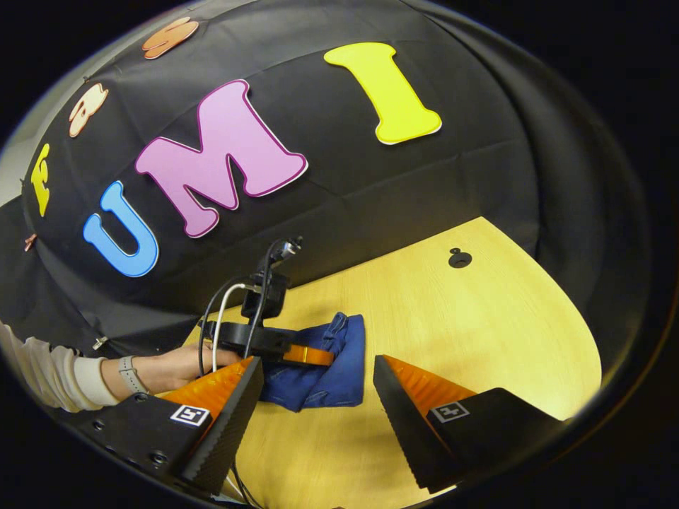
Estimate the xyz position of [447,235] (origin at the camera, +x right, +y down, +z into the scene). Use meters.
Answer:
(0.299, -0.059, 0.576)

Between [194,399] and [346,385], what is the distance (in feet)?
1.077

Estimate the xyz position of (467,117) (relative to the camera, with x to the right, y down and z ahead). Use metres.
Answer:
(0.335, -0.383, 0.401)

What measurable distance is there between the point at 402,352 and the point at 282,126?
1.802ft

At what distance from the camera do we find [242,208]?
0.489 metres

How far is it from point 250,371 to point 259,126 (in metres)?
0.486

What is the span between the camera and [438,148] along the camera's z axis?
0.447m

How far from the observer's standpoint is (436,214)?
55.9 centimetres

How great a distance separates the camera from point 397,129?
413mm

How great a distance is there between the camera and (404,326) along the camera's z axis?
1.350 ft

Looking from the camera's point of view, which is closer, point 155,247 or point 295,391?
point 295,391

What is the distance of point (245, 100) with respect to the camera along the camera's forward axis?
0.346 m

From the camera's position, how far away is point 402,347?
1.221 ft

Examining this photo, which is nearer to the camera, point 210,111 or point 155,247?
point 210,111

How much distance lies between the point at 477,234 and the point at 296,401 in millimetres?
602

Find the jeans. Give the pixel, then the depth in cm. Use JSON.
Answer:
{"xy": [326, 374], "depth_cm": 37.0}

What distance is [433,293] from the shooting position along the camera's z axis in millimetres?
447

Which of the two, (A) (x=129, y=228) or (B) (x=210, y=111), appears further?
(A) (x=129, y=228)
